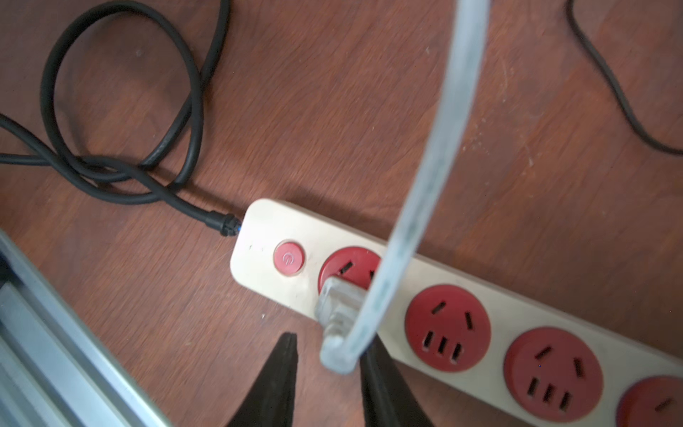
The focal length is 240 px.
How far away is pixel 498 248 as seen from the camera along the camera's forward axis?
0.136 meters

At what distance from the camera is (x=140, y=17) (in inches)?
7.06

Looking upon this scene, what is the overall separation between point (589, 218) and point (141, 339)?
276 mm

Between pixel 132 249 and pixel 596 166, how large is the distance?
0.289m

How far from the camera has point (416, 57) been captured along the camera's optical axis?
6.04 inches

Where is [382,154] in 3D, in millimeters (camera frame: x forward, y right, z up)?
(149, 32, 32)

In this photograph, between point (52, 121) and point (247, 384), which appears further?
point (52, 121)

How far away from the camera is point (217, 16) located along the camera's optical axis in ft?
0.567

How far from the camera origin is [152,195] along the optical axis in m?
0.154

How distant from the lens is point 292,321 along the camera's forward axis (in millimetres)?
144

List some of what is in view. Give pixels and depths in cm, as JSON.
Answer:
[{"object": "socket", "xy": [350, 264], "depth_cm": 11.7}, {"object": "button", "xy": [290, 257], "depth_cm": 12.4}]

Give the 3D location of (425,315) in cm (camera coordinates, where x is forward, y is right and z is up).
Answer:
(11.1, 4.4, -4.6)

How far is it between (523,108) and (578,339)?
11.6cm

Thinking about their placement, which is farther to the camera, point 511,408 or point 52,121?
point 52,121

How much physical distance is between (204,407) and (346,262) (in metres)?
0.125

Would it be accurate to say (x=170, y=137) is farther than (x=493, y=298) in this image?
Yes

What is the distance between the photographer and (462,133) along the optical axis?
0.474 ft

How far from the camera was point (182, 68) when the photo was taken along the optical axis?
0.171m
